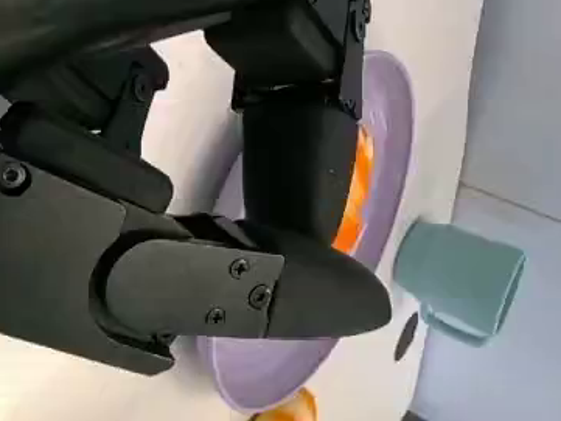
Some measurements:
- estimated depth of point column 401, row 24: 383 mm
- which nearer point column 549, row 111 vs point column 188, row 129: point column 188, row 129
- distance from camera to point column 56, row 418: 234 mm
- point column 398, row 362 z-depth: 728 mm
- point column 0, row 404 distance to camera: 205 mm
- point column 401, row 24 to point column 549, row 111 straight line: 249 mm
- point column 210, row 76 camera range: 235 mm
